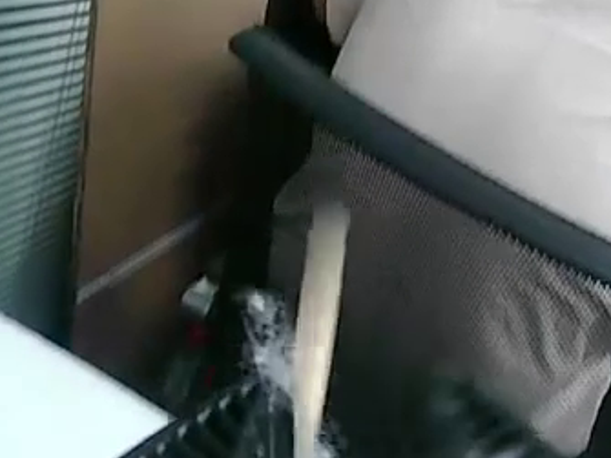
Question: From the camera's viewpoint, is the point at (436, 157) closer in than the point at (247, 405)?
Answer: no

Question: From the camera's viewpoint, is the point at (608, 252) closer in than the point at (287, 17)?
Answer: yes

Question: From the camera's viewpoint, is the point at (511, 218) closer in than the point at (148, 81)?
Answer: yes

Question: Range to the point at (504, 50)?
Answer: 27.0 in

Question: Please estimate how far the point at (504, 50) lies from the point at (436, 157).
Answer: 9.9 in

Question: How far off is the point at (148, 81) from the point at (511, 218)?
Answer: 28.0 in

